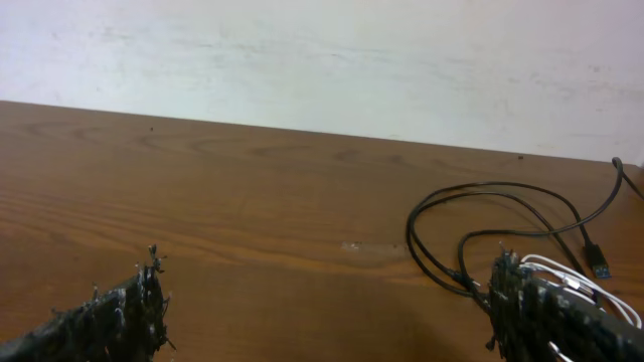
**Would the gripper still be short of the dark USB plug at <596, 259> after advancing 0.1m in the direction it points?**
yes

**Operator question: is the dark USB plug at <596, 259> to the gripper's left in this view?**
no

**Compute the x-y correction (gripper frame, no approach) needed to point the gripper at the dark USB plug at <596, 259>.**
right 0.301m, then down 0.155m

